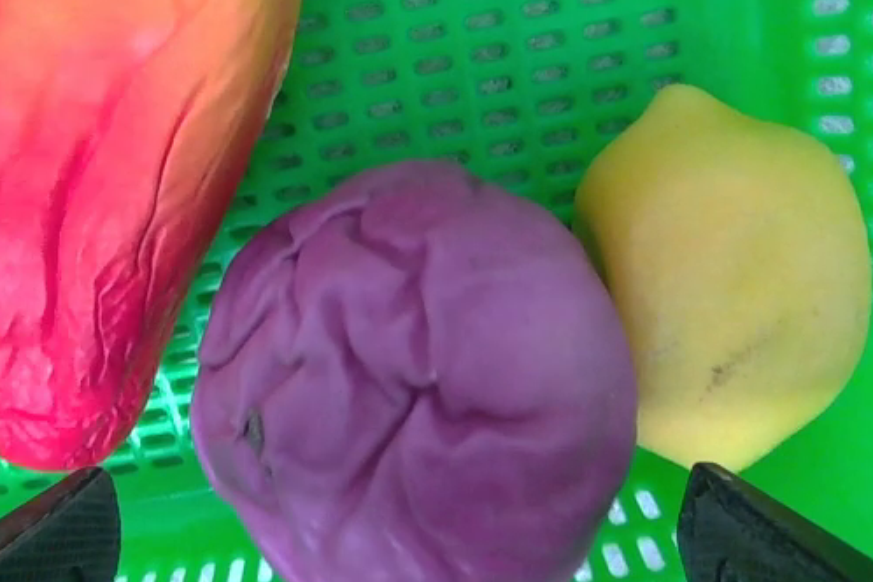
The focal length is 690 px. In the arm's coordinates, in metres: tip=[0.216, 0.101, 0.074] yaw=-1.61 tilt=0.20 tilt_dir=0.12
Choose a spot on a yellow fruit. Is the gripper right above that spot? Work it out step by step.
Yellow fruit: at (721, 230)
Spot straight below the gripper: (398, 504)
Error right in the image: about 0.052 m
Error up in the image: about 0.032 m
Image right, in the arm's axes = (cos(yaw), sin(yaw)) = (cos(-1.61), sin(-1.61)) = (-0.039, -0.999)
Image up, in the arm's axes = (-sin(yaw), cos(yaw)) = (0.999, -0.039)
Move = error right * image right + error up * image up = 0.052 * (-0.039, -0.999) + 0.032 * (0.999, -0.039) = (0.030, -0.053) m
Target = tip + move = (0.216, 0.101) + (0.030, -0.053) = (0.246, 0.048) m
Distance to move = sqrt(0.030^2 + (-0.053)^2) = 0.061 m
Lined up (within 0.02 m)? 0.061 >= 0.02, so no
